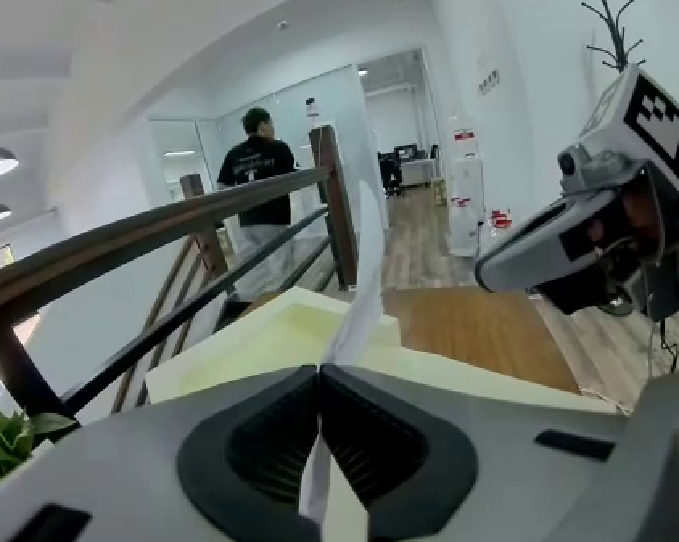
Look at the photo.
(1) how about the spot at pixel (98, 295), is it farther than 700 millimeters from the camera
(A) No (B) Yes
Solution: B
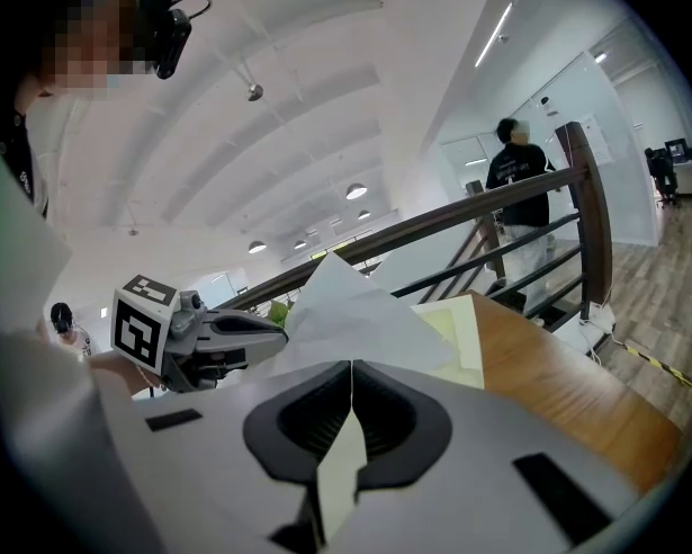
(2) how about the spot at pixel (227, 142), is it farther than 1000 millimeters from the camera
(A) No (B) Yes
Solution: B
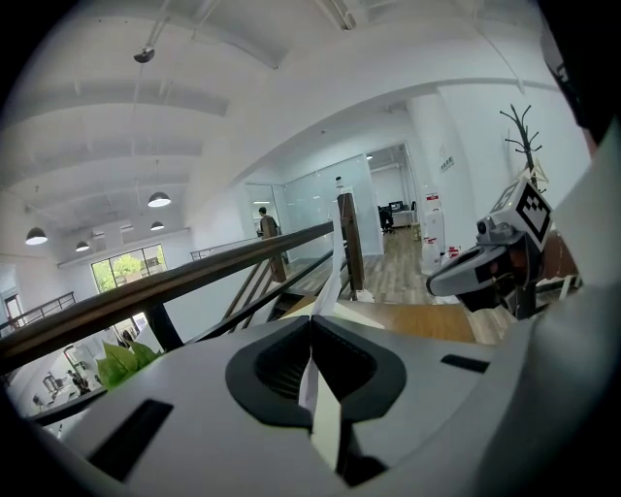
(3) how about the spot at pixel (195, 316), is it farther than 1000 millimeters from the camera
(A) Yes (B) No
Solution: A
